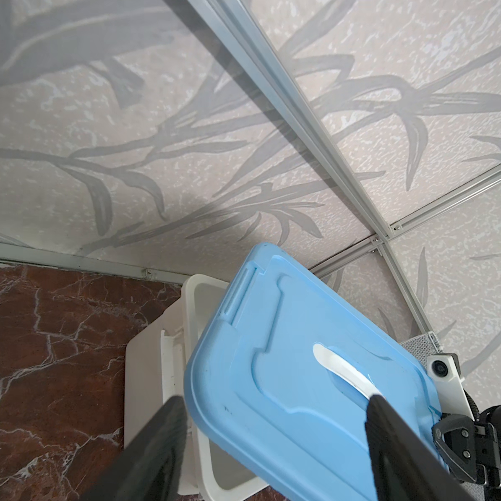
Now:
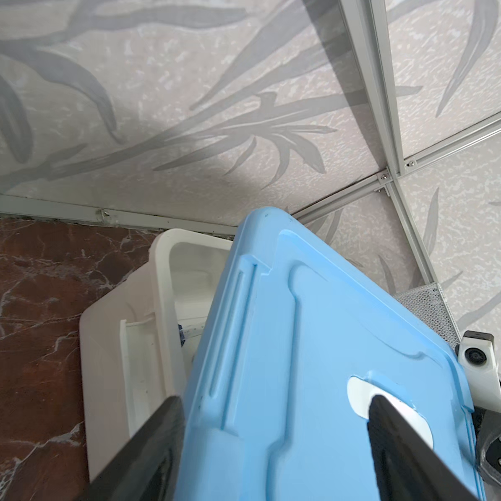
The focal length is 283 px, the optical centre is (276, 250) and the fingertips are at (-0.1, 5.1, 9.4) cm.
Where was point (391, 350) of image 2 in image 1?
[360, 347]
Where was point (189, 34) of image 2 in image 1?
[213, 155]
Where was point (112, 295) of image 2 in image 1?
[152, 324]
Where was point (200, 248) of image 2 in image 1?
[217, 289]
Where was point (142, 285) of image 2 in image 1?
[174, 312]
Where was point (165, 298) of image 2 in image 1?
[190, 318]
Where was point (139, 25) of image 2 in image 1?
[184, 154]
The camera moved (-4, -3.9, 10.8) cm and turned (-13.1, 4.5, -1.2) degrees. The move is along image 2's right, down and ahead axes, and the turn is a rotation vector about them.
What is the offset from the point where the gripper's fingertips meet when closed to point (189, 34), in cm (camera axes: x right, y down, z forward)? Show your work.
Match in image 1: (213, 155)
Lens distortion: small
Corrected for the turn = (213, 155) rotated by (13.1, -4.5, 1.2) degrees = (183, 70)
Shift in y = 70 − 34 = 36 px
Pixels from centre = 70 − 250 = -180 px
Depth = (focal length × move down − pixels from centre × move ahead) ÷ shift = (283 × (-3.9) − (-180) × 10.8) ÷ 36 = (-1103.7 − (-1944)) ÷ 36 = 840.3 ÷ 36 = 23.3 cm
Right of the camera ≈ -7.2 cm
Down from the camera ≈ -16.7 cm
Offset = (right, down, depth) − fingertips = (-7.2, -16.7, 23.3) − (-0.1, 5.1, 9.4) = (-7.1, -21.8, 13.9) cm
Between the fingers? no
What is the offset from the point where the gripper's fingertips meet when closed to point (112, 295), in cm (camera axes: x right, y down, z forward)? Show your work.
Match in image 1: (152, 324)
Lens distortion: small
Corrected for the turn = (152, 324) rotated by (13.1, -4.5, 1.2) degrees = (128, 256)
Shift in y = 256 − 295 = -39 px
Pixels from centre = 256 − 250 = 6 px
Depth = (focal length × move down − pixels from centre × move ahead) ÷ shift = (283 × (-3.9) − 6 × 10.8) ÷ (-39) = (-1103.7 − 64.8) ÷ (-39) = -1168.5 ÷ (-39) = 30.0 cm
Right of the camera ≈ -17.5 cm
Down from the camera ≈ 4.4 cm
Offset = (right, down, depth) − fingertips = (-17.5, 4.4, 30.0) − (-0.1, 5.1, 9.4) = (-17.4, -0.7, 20.6) cm
Between the fingers? no
